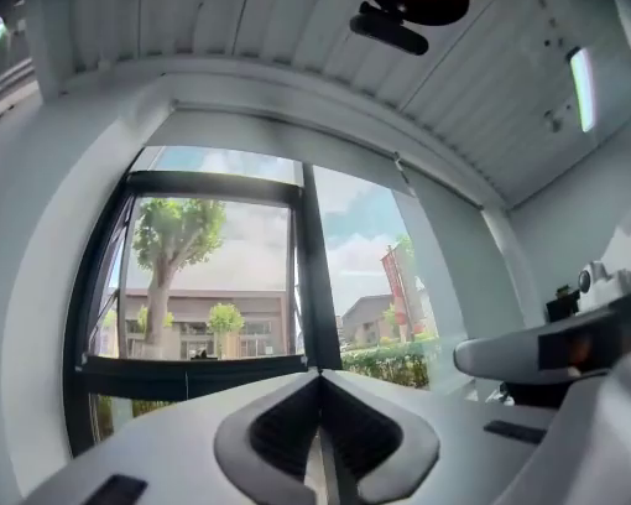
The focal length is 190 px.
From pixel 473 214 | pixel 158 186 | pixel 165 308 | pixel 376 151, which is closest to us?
pixel 165 308

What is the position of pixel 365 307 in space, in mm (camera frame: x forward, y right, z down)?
(750, 213, 231)

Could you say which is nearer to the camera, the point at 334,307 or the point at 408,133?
the point at 334,307

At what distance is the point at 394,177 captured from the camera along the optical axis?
1.37 meters

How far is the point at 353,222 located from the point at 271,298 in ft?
1.85

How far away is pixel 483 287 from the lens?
118.2 cm

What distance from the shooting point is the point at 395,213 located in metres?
1.14

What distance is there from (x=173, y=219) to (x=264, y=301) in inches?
22.16

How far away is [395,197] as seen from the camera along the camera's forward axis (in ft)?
4.02

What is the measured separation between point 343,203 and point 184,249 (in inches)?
31.45

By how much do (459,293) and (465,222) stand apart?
1062 mm

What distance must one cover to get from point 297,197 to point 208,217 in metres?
0.44

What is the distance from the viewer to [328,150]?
3.934 feet

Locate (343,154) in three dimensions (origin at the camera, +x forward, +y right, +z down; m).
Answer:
(1.246, 0.191, -0.690)

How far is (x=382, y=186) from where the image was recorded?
122.4 centimetres

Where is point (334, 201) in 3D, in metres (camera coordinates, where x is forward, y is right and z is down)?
(0.996, 0.102, -0.277)

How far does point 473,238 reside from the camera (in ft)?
5.00

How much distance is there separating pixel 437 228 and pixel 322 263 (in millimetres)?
1023

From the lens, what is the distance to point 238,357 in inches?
21.58

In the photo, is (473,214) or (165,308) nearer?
(165,308)

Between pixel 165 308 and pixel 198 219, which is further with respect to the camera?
pixel 198 219

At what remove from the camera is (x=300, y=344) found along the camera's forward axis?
2.019 ft

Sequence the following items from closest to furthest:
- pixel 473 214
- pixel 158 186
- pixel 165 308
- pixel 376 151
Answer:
pixel 165 308 < pixel 158 186 < pixel 376 151 < pixel 473 214
